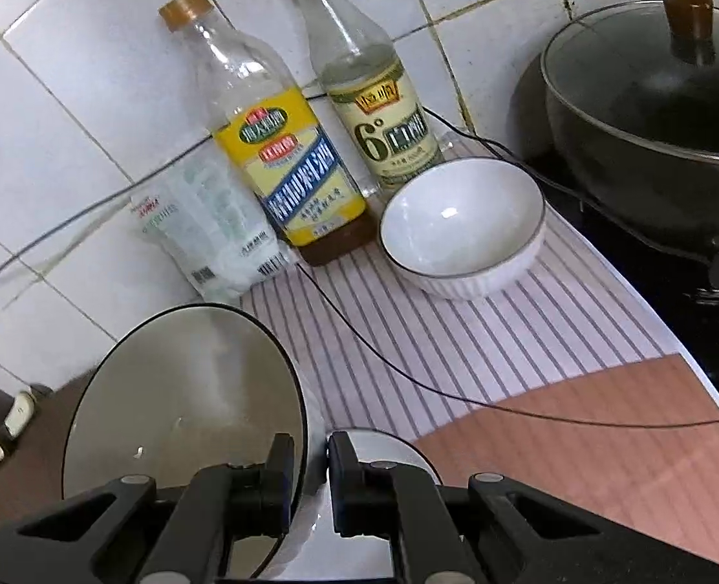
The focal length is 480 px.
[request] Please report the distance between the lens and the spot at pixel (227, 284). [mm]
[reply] Approximately 425 millimeters.
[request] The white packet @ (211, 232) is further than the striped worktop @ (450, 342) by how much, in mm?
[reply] Approximately 74 millimeters.
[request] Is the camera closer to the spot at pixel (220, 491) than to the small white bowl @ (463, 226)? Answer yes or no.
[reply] Yes.
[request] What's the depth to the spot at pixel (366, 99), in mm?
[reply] Approximately 339 millimeters.
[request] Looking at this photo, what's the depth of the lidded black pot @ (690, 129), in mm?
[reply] Approximately 336 millimeters.
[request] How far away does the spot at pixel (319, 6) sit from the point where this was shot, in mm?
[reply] Approximately 304 millimeters.
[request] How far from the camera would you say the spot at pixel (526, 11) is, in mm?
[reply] Approximately 383 millimeters.
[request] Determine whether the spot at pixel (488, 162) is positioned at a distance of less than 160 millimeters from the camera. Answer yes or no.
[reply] No.
